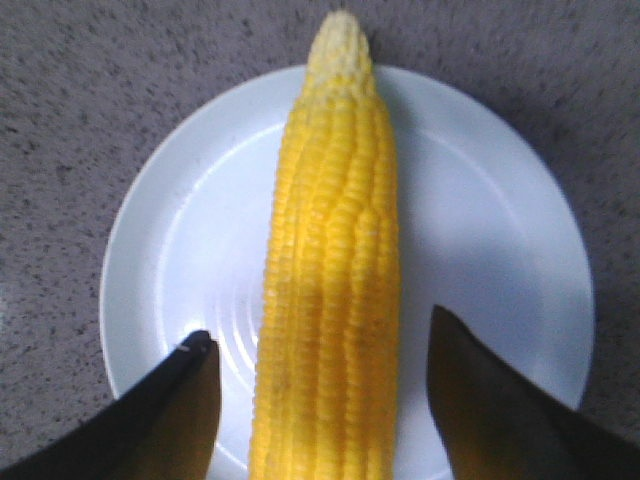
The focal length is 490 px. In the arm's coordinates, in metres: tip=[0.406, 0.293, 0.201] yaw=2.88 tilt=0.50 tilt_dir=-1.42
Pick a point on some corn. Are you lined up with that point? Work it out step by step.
Corn: at (327, 347)
Spot straight below the gripper: (352, 343)
Offset right in the image ≈ -0.008 m
Offset up in the image ≈ -0.001 m
Image right, in the arm's axes = (cos(yaw), sin(yaw)) = (cos(2.88), sin(2.88)) = (-0.966, 0.259)
Image up, in the arm's axes = (-sin(yaw), cos(yaw)) = (-0.259, -0.966)
Move = offset right × image right + offset up × image up = -0.008 × (-0.966, 0.259) + (-0.001) × (-0.259, -0.966) = (0.008, -0.001) m
Target = tip + move = (0.406, 0.293) + (0.008, -0.001) = (0.414, 0.292) m
Distance to move = √(0.008² + (-0.001)²) = 0.008 m
Lined up (within 0.02 m)? 0.008 < 0.02, so yes
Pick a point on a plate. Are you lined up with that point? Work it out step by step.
Plate: at (492, 245)
Spot straight below the gripper: (352, 343)
Offset right in the image ≈ 0.047 m
Offset up in the image ≈ 0.031 m
Image right, in the arm's axes = (cos(yaw), sin(yaw)) = (cos(2.88), sin(2.88)) = (-0.966, 0.259)
Image up, in the arm's axes = (-sin(yaw), cos(yaw)) = (-0.259, -0.966)
Move = offset right × image right + offset up × image up = 0.047 × (-0.966, 0.259) + 0.031 × (-0.259, -0.966) = (-0.053, -0.018) m
Target = tip + move = (0.406, 0.293) + (-0.053, -0.018) = (0.353, 0.275) m
Distance to move = √((-0.053)² + (-0.018)²) = 0.056 m
Lined up (within 0.02 m)? 0.056 ≥ 0.02, so no
